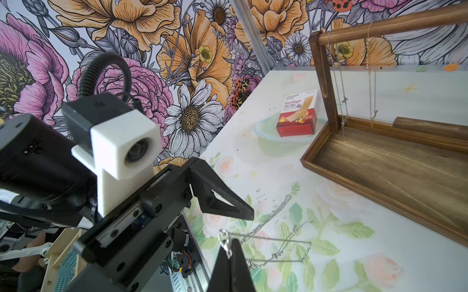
Moving the jewelry display stand seen at column 402, row 163 over to the bandage box seen at column 298, row 114 requires a horizontal shift in the frame to the left.
the jewelry display stand seen at column 402, row 163 is the destination; in depth from the camera, the bandage box seen at column 298, row 114 goes closer
The vertical direction in the picture that takes the bandage box seen at column 298, row 114 to the jewelry display stand seen at column 402, row 163 is down.
